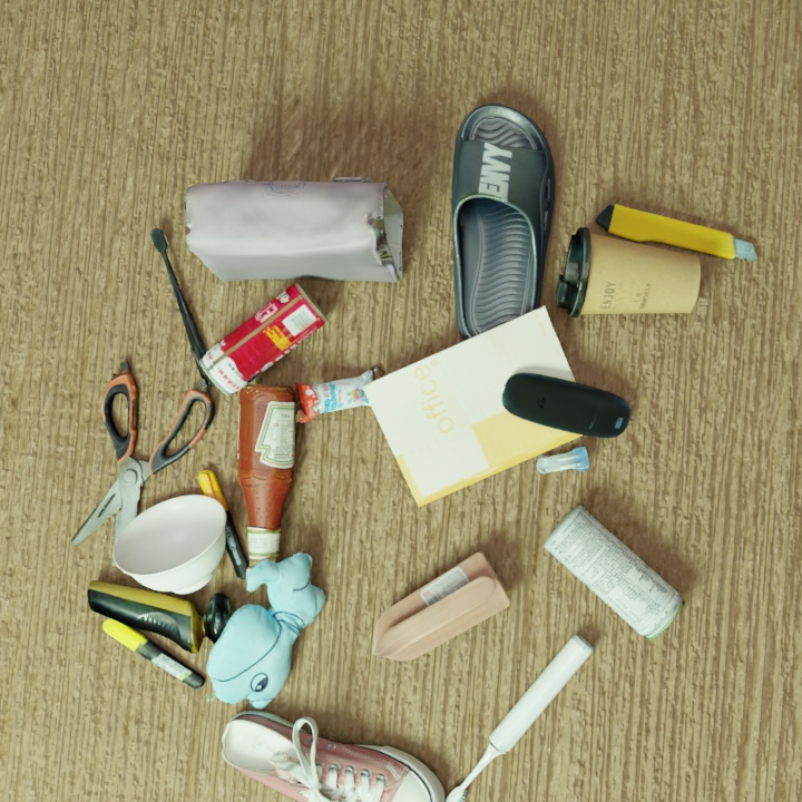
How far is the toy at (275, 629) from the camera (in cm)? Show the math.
Opposite edges: (303, 553), (230, 704)
True span across the line of sight ≈ 17.1 cm
Apparent span = √((303 - 230)² + (704 - 553)²) = 168 px
Focal length ≈ 1020 px
Distance from the camera = focal length · true span / apparent span = 1020 · 17.1 / 168 = 103.8 cm
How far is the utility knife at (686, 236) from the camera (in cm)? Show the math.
Opposite edges: (597, 216), (757, 255)
True span across the line of sight ≈ 17.4 cm
Apparent span = √((757 - 597)² + (255 - 216)²) = 165 px
Distance from the camera = focal length · true span / apparent span = 1020 · 17.4 / 165 = 107.6 cm
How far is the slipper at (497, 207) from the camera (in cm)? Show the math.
Opposite edges: (500, 104), (500, 324)
True span across the line of sight ≈ 22.8 cm
Apparent span = 324 - 104 = 220 px
Distance from the camera = focal length · true span / apparent span = 1020 · 22.8 / 220 = 105.7 cm
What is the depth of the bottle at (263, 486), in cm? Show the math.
Opposite edges: (267, 386), (267, 559)
True span across the line of sight ≈ 18.1 cm
Apparent span = 559 - 386 = 173 px
Distance from the camera = focal length · true span / apparent span = 1020 · 18.1 / 173 = 106.7 cm
